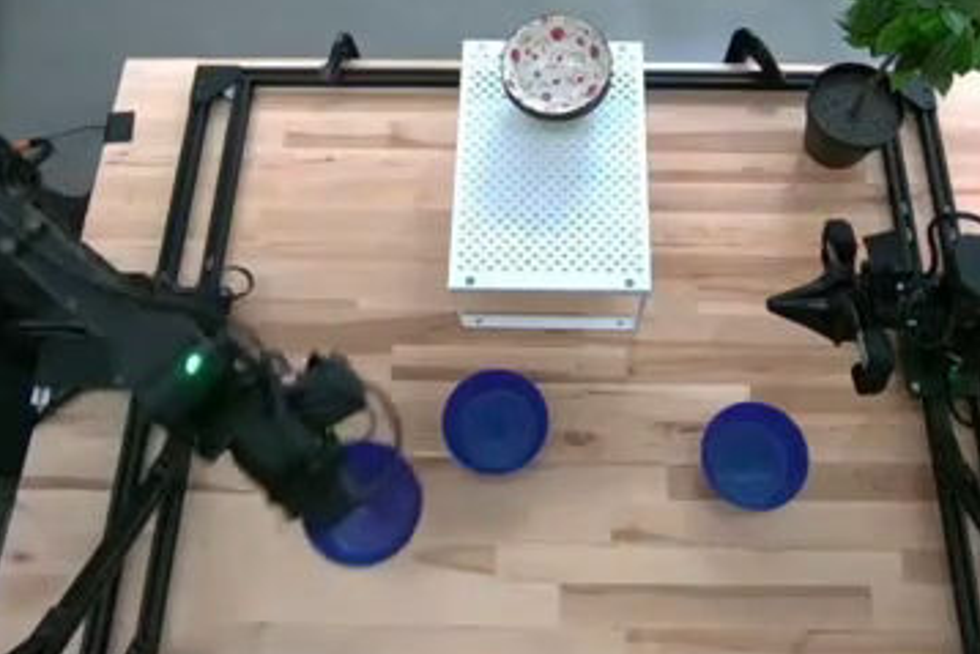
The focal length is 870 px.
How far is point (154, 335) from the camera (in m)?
0.64
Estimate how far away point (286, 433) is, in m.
0.66
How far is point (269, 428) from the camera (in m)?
0.67
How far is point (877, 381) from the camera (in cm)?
81.9
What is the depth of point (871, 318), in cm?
85.7
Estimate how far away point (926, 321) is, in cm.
85.9
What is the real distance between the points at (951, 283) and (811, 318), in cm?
13.5
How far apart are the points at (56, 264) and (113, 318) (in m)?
0.06
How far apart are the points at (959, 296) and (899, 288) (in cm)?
6.0
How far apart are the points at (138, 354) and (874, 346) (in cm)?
62.4
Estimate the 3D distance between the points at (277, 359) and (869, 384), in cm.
56.0
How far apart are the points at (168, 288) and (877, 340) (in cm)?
72.1
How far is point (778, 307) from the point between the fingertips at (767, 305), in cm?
1.1
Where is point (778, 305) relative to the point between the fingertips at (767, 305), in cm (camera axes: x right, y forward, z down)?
0.9, -0.9, -0.1
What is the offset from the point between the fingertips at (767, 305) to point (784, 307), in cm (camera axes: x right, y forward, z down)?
1.4, -0.8, 0.2
